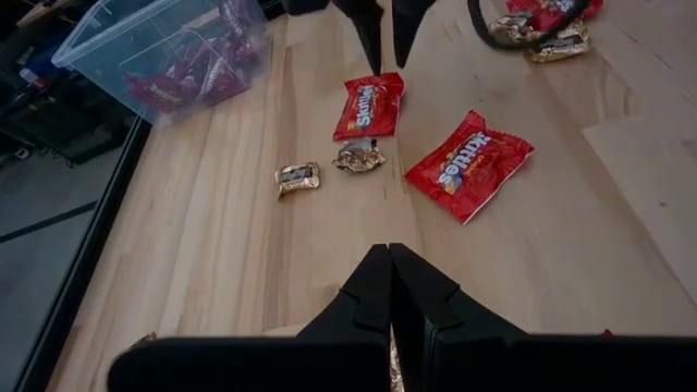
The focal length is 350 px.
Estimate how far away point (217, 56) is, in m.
0.47
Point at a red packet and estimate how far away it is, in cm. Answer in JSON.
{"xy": [463, 172], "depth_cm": 27.6}
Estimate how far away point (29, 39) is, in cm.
260.5
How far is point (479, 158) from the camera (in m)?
0.28
